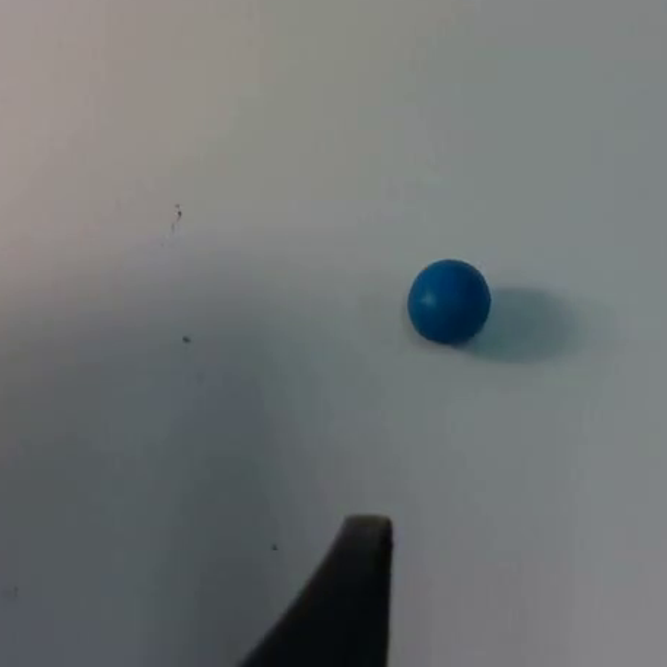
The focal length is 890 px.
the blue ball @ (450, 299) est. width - 4.2 centimetres.
